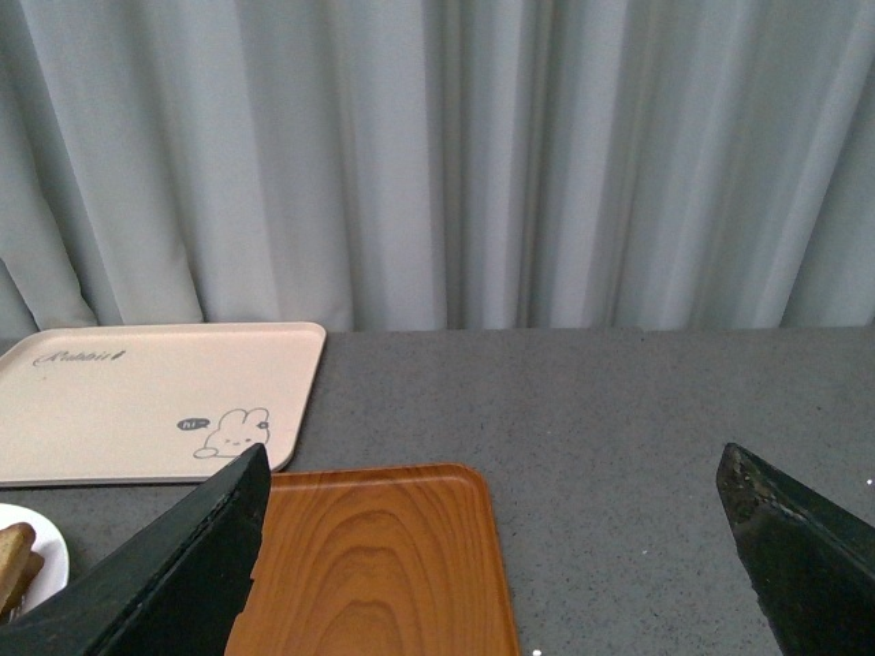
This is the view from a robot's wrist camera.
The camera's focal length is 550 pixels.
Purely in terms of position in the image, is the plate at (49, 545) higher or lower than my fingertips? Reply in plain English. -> The plate at (49, 545) is lower in the image.
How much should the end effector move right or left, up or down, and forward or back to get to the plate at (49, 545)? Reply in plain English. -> About 29.5 cm to the left, 26.5 cm down and 18.9 cm forward.
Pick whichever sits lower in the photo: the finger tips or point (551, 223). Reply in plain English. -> The finger tips are lower in the photo.
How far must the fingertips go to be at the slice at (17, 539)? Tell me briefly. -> 41.7 cm, roughly.
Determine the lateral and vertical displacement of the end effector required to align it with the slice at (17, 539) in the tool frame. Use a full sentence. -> The gripper should go 29.7 cm to the left and 23.7 cm down.
